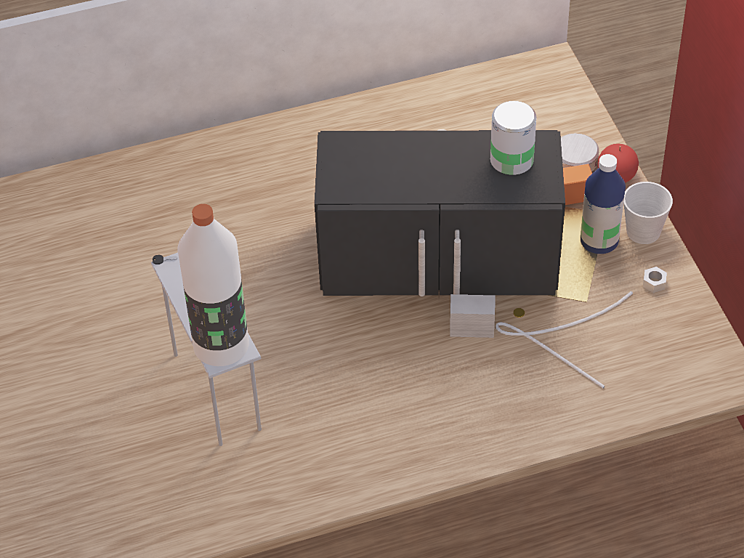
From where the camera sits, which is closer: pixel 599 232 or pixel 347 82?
pixel 599 232

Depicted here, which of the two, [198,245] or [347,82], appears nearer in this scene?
[198,245]

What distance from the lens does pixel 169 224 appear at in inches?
130.37

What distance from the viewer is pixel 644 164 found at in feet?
14.604

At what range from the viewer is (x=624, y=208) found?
10.561 ft

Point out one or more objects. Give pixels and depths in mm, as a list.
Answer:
- can (579, 150): 3359 mm

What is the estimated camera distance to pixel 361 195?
3.037 meters

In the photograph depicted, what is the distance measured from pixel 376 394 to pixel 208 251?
21.45 inches

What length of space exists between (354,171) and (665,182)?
1162mm

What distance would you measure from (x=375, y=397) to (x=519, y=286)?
0.333 m

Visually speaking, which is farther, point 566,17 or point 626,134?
point 626,134

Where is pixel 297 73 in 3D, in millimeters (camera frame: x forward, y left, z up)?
(3475, 143, 395)

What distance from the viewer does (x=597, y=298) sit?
10.416 feet

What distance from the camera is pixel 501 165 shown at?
119.79 inches

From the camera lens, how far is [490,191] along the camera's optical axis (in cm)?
303.6

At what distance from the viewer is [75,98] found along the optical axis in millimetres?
3346

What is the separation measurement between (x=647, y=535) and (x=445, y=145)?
1.104 metres

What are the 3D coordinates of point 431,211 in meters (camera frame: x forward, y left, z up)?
(3.013, -0.100, 0.113)
